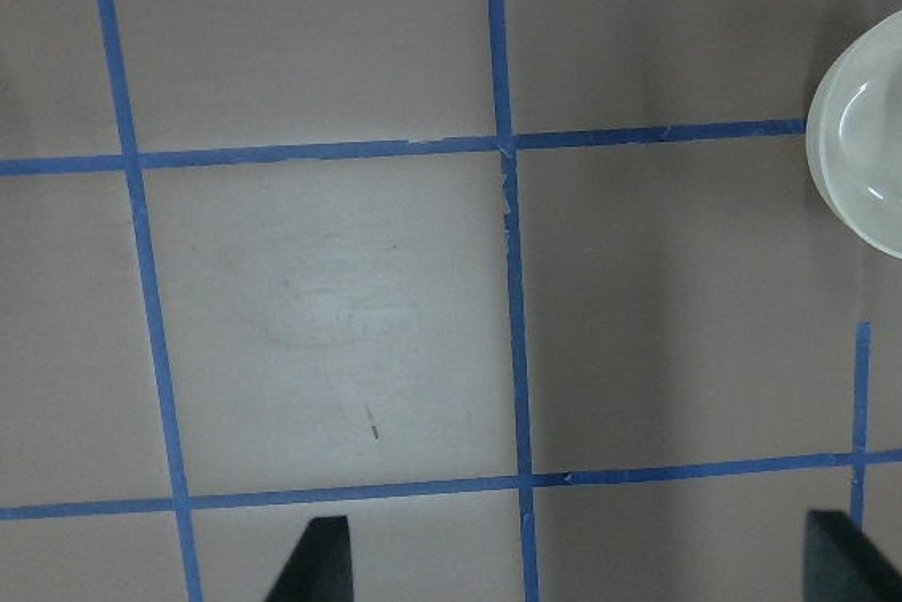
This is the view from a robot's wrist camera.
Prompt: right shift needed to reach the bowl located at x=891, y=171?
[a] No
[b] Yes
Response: b

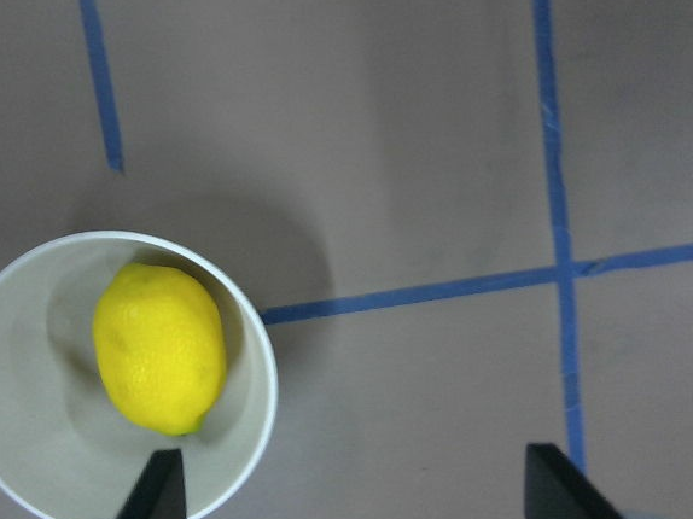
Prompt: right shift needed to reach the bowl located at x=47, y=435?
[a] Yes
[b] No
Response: b

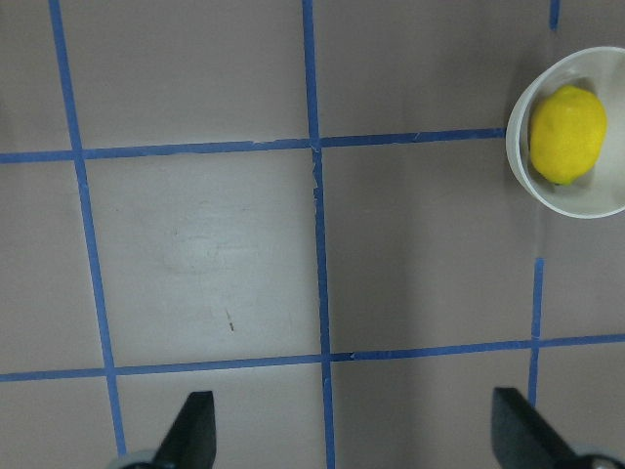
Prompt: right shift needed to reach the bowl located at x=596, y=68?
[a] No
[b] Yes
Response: b

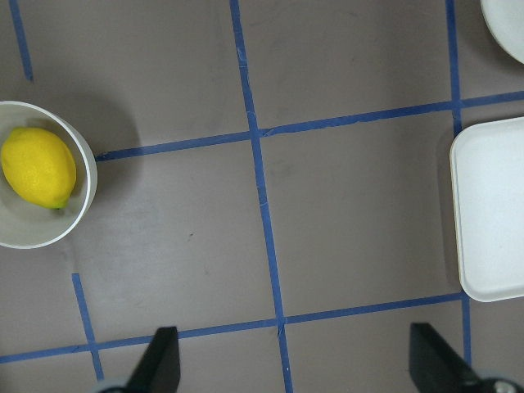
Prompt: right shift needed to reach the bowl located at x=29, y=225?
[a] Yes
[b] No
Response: b

